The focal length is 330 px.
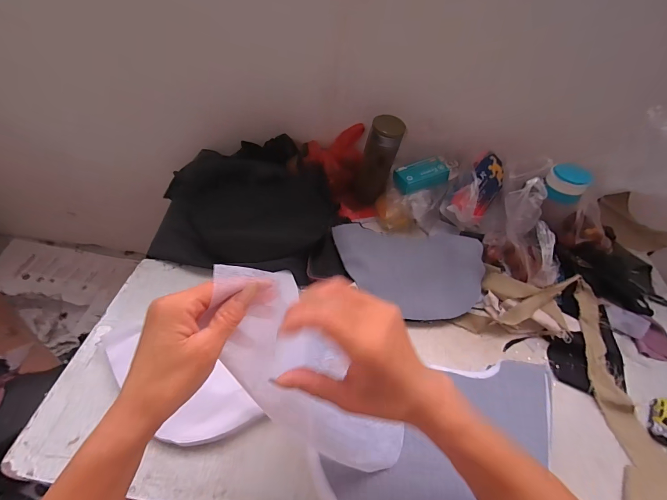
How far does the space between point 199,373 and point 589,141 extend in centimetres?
71.5

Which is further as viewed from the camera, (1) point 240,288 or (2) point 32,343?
(2) point 32,343

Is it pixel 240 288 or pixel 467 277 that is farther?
pixel 467 277

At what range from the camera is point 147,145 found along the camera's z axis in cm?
148.0

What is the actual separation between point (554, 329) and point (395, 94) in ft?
1.775

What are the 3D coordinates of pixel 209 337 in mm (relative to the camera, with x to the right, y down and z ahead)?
(-87, 61, 234)

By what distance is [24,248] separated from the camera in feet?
3.621

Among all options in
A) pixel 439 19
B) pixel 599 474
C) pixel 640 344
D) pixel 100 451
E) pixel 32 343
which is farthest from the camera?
pixel 32 343

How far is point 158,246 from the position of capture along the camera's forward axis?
605 mm

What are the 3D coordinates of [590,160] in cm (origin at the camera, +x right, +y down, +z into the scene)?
(46.3, -16.1, 59.9)

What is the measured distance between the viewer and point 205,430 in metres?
0.421

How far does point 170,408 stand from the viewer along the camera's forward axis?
0.221m

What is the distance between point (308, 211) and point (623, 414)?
1.980 ft

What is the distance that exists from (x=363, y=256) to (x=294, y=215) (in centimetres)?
18.9

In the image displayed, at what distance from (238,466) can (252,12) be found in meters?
1.439

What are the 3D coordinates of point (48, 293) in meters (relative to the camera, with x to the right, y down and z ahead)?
(-0.881, 0.133, 1.029)

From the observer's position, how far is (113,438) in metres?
0.211

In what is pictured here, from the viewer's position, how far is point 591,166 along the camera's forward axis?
60.1 cm

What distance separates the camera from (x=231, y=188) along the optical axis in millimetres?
662

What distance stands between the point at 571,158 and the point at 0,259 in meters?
1.602

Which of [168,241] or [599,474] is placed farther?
[168,241]

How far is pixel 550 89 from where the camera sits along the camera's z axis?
2.046 ft

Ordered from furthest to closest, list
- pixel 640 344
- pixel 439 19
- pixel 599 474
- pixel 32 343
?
pixel 32 343
pixel 439 19
pixel 640 344
pixel 599 474
